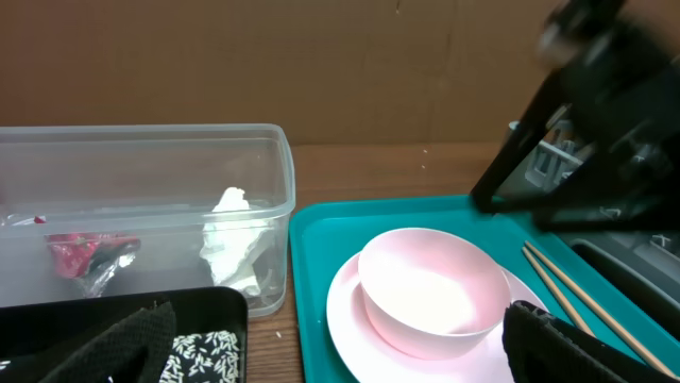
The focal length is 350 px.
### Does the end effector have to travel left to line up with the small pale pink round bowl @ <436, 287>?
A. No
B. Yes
A

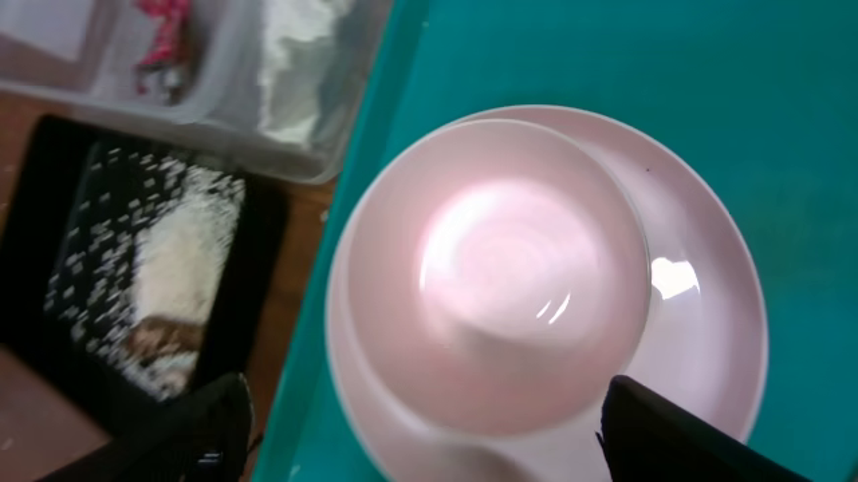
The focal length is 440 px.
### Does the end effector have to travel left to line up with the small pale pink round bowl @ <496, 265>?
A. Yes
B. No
B

